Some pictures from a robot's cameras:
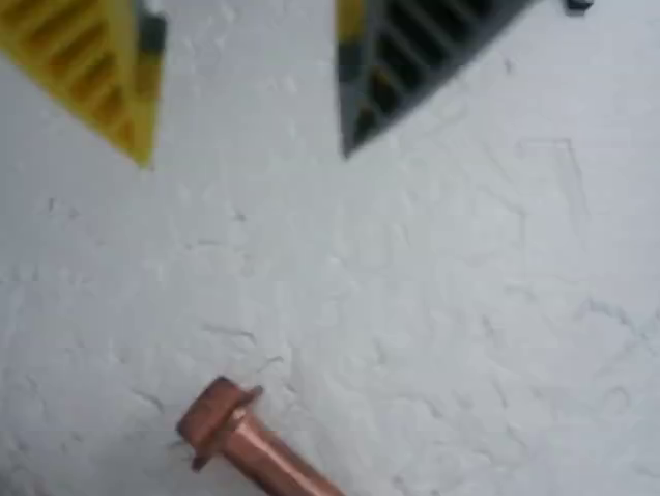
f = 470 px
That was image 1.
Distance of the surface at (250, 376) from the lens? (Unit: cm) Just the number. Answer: 22.6
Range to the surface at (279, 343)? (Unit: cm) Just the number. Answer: 22.3
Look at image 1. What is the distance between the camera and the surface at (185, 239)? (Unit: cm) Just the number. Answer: 21.5
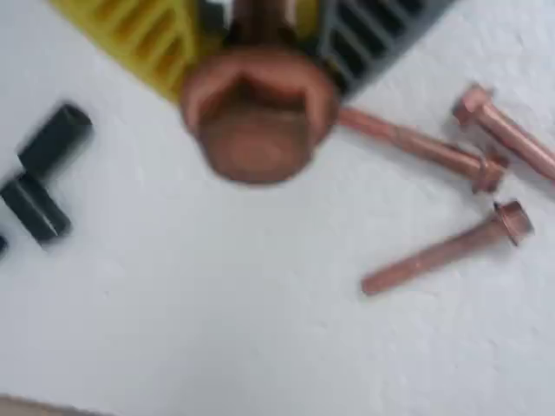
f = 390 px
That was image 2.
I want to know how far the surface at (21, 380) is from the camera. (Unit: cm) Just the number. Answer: 27.4
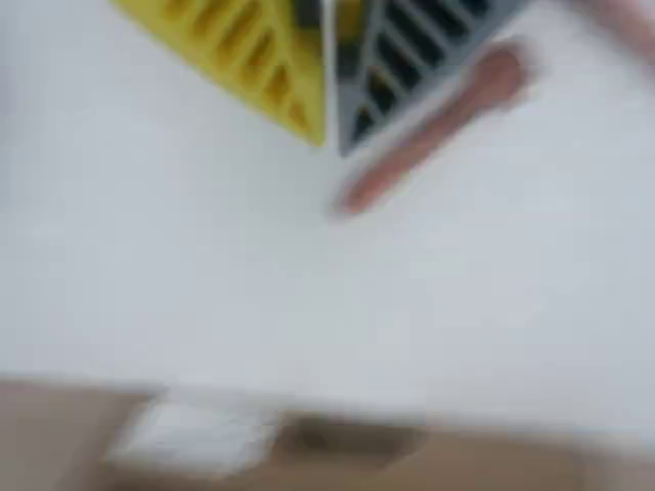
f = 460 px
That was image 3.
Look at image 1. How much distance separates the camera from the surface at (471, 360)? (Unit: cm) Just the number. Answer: 22.1
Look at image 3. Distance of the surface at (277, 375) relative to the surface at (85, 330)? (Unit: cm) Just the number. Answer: 11.6
